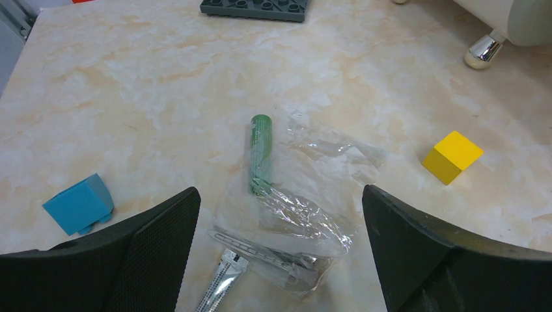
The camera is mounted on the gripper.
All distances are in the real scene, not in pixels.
Prompt: What's the distance between the spot at pixel (28,88) and the spot at pixel (129,13)?
Response: 149 mm

Prompt: Camera-to-spot at pixel (129,13) range?
Response: 362 mm

Prompt: In this picture, how far from the camera is the spot at pixel (28,88)?
Response: 302 mm

Prompt: Give me the direct distance from the spot at pixel (94,220) to the spot at pixel (168,205).
Response: 134 mm

Prompt: Compute the norm of the vector from the spot at pixel (150,192) to the spot at pixel (271,192).
Response: 100 mm

